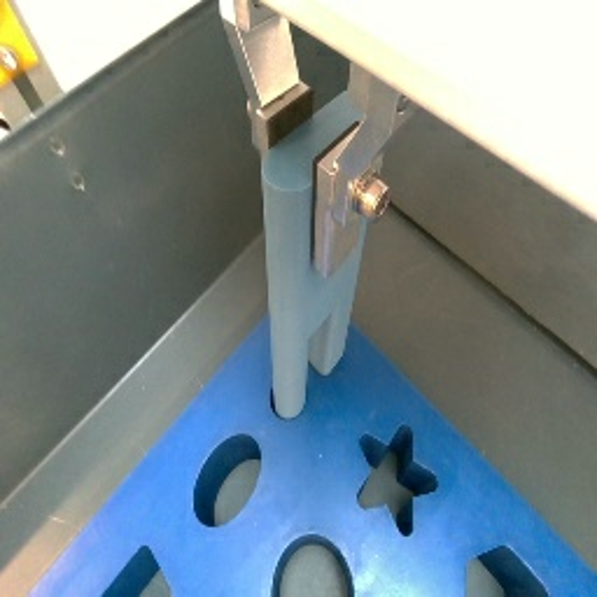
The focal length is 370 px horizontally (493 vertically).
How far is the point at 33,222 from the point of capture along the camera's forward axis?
22.2 cm

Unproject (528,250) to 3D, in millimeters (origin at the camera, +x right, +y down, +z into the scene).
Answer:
(188, -28, 286)

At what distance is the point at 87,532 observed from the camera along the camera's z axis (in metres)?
0.207

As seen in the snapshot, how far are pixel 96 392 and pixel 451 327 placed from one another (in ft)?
0.946

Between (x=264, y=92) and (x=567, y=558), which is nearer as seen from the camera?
(x=264, y=92)

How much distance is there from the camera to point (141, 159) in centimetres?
25.2

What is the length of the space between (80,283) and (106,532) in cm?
12.5

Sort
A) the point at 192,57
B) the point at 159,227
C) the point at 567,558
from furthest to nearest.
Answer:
the point at 159,227 > the point at 192,57 > the point at 567,558

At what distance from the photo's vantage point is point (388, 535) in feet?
0.649

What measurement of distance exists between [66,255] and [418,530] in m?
0.253

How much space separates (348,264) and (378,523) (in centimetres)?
11.2

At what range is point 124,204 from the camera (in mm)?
255

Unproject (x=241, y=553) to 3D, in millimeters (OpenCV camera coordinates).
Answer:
(-28, 106, 199)

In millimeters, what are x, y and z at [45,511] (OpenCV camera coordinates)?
(-178, 116, 260)

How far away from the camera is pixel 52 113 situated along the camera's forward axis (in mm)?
212

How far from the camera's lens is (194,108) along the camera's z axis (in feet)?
0.871

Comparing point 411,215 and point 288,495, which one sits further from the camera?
point 411,215

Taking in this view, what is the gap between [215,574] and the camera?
196 mm

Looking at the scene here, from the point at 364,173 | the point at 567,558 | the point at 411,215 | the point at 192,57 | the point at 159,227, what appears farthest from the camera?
the point at 411,215

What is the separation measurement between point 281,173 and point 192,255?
0.201 meters

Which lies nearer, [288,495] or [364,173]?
[364,173]

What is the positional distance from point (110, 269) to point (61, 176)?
0.192 ft

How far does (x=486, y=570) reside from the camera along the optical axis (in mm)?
216
